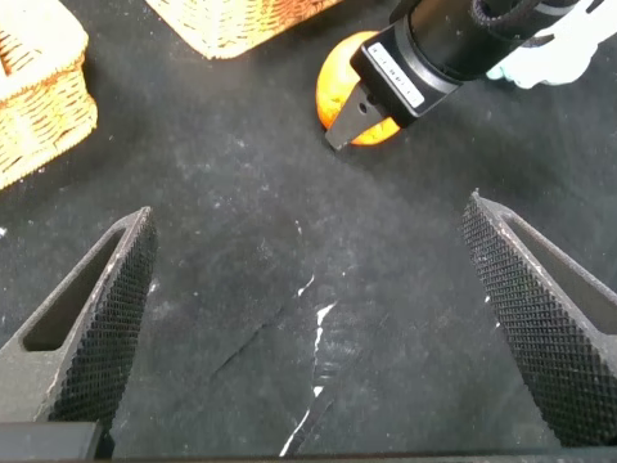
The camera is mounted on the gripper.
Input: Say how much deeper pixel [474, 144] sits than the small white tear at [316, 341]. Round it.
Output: Estimated 12 centimeters.
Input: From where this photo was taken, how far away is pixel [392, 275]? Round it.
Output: The depth is 29 centimeters.
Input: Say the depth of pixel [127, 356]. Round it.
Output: Pixel [127, 356] sits about 9 centimeters away.
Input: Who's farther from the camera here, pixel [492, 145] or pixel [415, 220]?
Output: My answer is pixel [492, 145].
